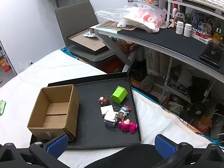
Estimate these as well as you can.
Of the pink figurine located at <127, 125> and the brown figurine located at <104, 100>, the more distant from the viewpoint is the brown figurine.
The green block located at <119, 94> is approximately 49 mm in width.
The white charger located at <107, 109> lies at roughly 491 mm from the camera.
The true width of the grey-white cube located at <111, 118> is 46 mm.
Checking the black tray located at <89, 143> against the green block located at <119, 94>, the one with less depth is the black tray.
